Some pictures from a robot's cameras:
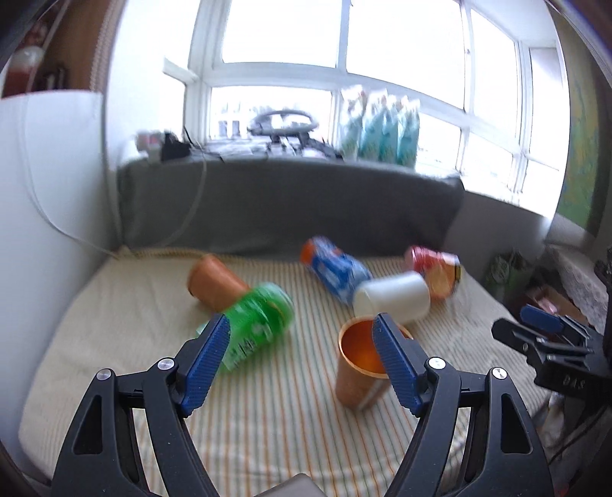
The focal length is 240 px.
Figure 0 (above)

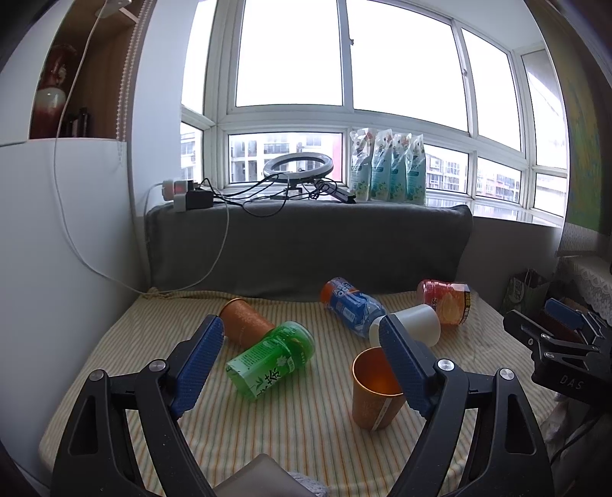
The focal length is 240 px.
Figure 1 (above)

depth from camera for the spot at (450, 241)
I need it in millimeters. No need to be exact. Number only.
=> 531
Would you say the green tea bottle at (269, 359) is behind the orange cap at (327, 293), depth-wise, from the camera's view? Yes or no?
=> No.
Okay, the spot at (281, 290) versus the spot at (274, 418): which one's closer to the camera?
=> spot at (274, 418)
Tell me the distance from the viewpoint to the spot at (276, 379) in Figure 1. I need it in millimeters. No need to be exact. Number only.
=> 260
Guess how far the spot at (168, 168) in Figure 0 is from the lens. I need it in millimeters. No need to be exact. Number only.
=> 410
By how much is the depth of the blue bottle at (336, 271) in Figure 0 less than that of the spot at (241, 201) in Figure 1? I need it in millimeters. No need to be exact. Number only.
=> 173
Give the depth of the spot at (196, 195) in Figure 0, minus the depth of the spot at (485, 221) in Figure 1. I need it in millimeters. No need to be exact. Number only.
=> -86
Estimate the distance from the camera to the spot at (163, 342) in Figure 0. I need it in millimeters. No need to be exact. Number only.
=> 260
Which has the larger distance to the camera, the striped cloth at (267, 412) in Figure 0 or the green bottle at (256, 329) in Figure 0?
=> green bottle
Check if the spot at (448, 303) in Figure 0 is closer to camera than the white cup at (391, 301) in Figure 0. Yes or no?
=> No.
